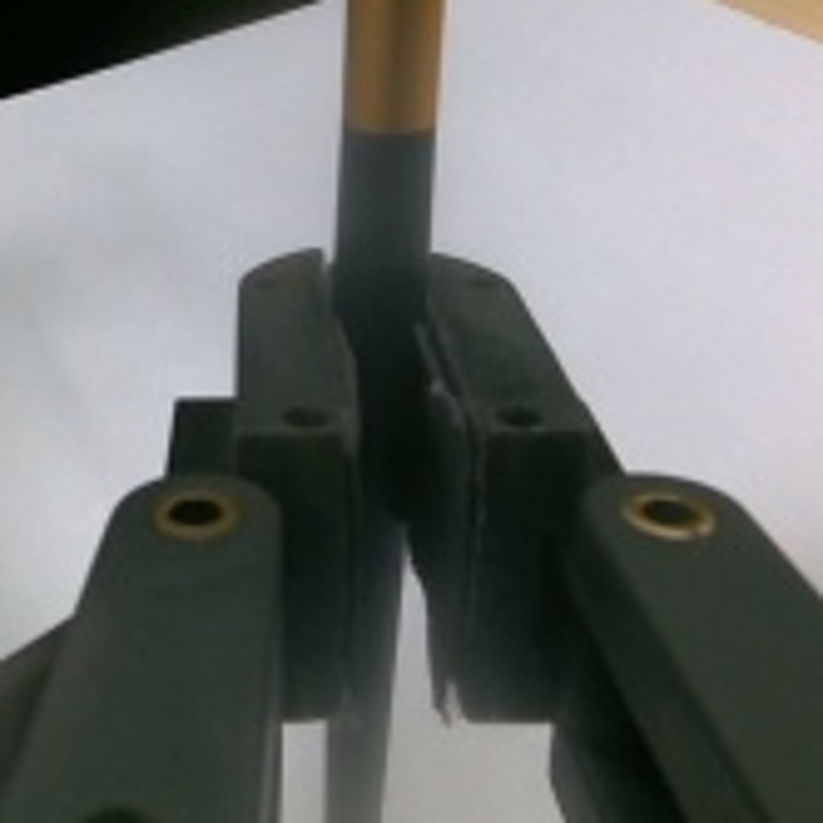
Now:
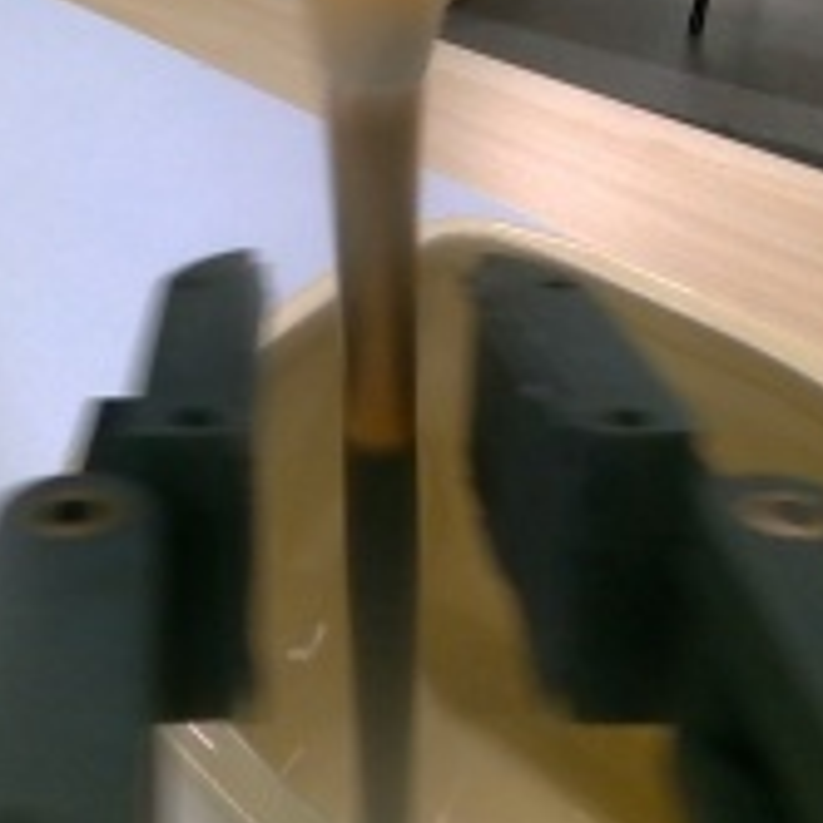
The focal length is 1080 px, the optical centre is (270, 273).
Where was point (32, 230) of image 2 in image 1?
[641, 133]
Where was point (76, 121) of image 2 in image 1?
[657, 56]
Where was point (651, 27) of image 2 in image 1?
out of view
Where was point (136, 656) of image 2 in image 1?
on the gripper
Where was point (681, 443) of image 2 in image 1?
on the gripper
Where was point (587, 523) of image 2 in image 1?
on the gripper
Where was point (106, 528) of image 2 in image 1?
on the gripper
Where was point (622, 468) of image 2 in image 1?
on the gripper
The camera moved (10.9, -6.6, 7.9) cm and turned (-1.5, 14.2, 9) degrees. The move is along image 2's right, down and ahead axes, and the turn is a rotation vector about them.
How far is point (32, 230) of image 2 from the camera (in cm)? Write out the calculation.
Same point in image 1: (641, 133)
Lens distortion: small
Corrected for the turn = (641, 133) rotated by (1.5, -14.2, -9) degrees = (335, 78)
Disparity in x = 335 − 32 = 303 px
Pixels from centre = 335 − 270 = 65 px
Depth = (focal length × move right − pixels from centre × move ahead) ÷ disparity = (1080 × 10.9 − 65 × 7.9) ÷ 303 = (11772 − 513.5) ÷ 303 = 11258.5 ÷ 303 = 37.2 cm
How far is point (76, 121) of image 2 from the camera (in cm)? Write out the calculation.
Same point in image 1: (657, 56)
Lens distortion: small
Corrected for the turn = (657, 56) rotated by (1.5, -14.2, -9) degrees = (338, 3)
Disparity in x = 338 − 76 = 262 px
Pixels from centre = 338 − 270 = 68 px
Depth = (focal length × move right − pixels from centre × move ahead) ÷ disparity = (1080 × 10.9 − 68 × 7.9) ÷ 262 = (11772 − 537.2) ÷ 262 = 11234.8 ÷ 262 = 42.9 cm
